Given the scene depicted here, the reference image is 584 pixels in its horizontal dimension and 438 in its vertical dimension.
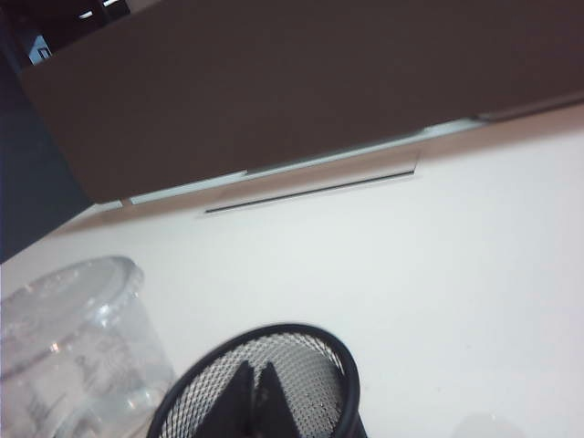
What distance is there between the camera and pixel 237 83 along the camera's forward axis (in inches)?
28.82

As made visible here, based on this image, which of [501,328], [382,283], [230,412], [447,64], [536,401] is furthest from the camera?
[447,64]

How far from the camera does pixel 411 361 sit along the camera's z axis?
0.29m

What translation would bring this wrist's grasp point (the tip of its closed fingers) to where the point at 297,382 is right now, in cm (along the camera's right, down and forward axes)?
(0.9, 3.9, 9.7)

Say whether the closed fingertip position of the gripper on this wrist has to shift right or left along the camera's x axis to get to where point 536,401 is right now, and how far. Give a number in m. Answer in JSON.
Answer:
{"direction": "right", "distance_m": 0.142}

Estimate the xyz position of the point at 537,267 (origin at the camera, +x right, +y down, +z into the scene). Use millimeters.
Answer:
(188, 39, 327)

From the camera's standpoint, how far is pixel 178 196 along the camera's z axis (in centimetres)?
90.7

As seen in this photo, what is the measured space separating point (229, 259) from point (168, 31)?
1.433 ft

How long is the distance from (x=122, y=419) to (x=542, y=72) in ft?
2.15

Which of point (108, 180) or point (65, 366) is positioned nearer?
point (65, 366)

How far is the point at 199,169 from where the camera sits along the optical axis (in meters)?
0.86

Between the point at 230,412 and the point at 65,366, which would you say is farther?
the point at 65,366

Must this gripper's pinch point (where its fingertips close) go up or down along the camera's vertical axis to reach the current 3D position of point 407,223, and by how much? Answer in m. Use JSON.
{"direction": "up", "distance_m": 0.031}

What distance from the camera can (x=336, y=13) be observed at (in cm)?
62.2

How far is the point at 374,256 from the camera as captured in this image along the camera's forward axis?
16.55 inches

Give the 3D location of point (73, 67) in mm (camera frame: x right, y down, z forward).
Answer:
(-438, -295, 816)

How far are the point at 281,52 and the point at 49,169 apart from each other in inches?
114.55

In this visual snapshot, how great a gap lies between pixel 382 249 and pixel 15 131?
3155mm

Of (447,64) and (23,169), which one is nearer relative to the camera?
(447,64)

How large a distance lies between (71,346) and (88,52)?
0.78m

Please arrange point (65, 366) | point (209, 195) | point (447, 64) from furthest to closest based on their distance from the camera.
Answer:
point (209, 195) → point (447, 64) → point (65, 366)

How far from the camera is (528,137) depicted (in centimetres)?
55.7

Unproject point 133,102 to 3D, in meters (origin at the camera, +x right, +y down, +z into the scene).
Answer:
(-0.321, -0.226, 0.819)

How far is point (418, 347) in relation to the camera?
0.29 metres

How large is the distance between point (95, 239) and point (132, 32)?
0.40 meters

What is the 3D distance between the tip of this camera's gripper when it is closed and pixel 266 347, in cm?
10.6

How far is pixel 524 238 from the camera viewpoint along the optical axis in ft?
1.20
